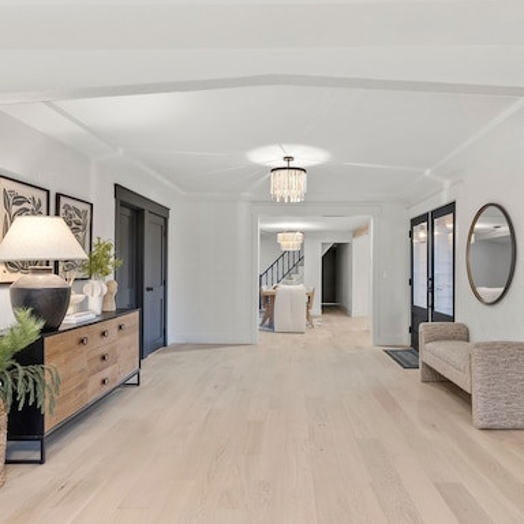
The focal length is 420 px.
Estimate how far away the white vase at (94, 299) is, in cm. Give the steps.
Edge pixels: (95, 279), (95, 314)
Real size: about 30.0 cm
Apparent size = 314 - 279 = 35 px
Depth = focal length * real size / apparent size = 420 * 30.0 / 35 = 360.0 cm
